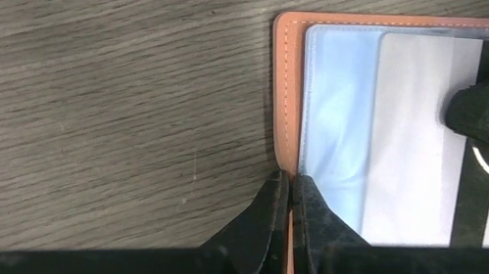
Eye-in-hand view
Is the arm lined up on the salmon-tan folding leather-look wallet, give or take 0.9 in?
no

Teleop check — nudging the hand 2.2 in forward, would it still be short of the salmon-tan folding leather-look wallet?
no

